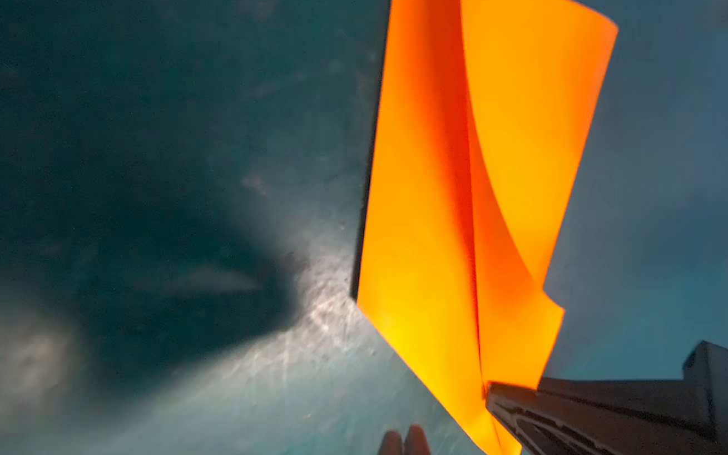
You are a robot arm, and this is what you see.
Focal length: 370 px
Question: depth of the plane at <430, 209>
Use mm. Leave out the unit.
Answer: 127

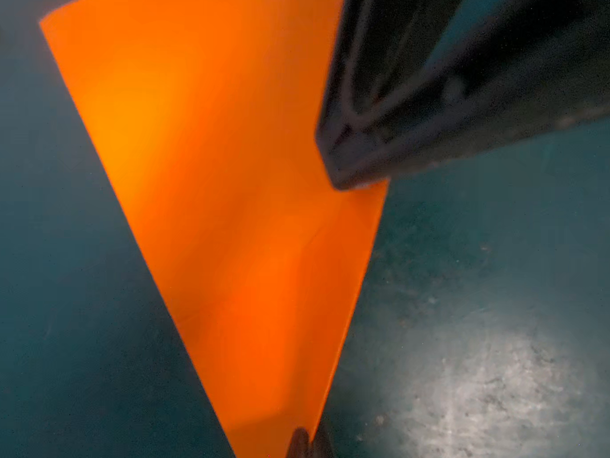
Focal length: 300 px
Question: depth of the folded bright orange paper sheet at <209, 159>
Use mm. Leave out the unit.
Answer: 138

